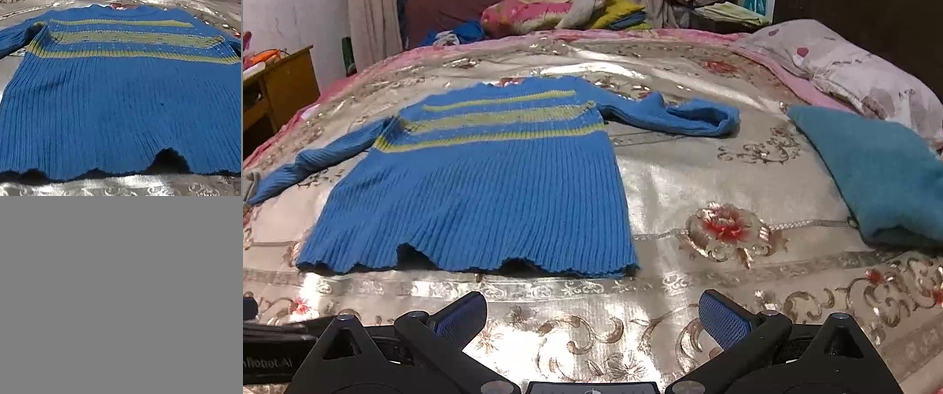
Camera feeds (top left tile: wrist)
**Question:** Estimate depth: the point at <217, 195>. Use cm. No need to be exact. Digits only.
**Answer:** 22

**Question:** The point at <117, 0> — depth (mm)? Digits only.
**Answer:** 689

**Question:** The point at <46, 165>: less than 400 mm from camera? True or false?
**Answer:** True

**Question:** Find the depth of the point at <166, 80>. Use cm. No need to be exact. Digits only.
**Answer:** 34

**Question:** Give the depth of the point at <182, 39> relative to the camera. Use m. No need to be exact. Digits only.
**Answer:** 0.49

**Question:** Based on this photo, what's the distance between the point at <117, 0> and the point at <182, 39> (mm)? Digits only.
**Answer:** 275

